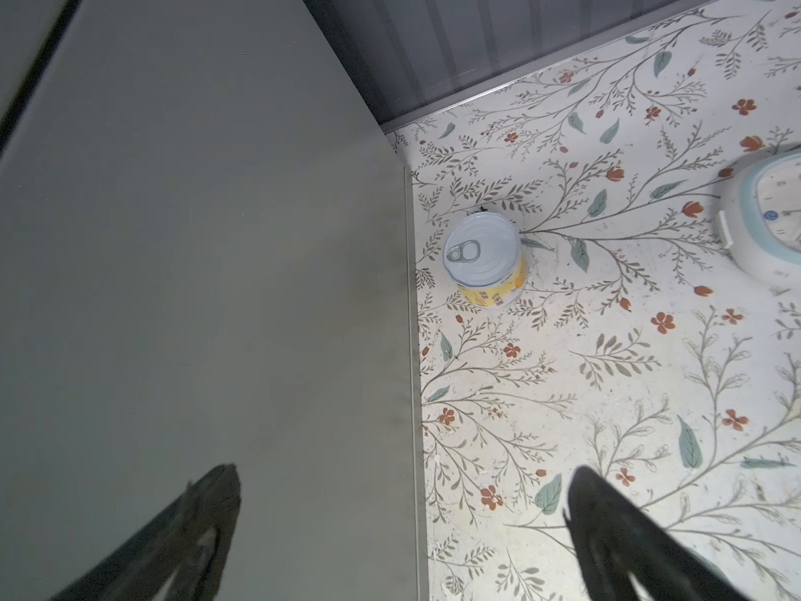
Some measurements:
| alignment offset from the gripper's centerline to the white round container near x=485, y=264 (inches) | right 3.2, down 1.2 |
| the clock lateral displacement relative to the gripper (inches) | right 11.1 |
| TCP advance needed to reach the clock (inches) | 6.3 |
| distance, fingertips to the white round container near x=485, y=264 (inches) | 9.7 |
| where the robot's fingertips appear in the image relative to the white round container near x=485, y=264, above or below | below |
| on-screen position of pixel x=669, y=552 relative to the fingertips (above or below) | below |
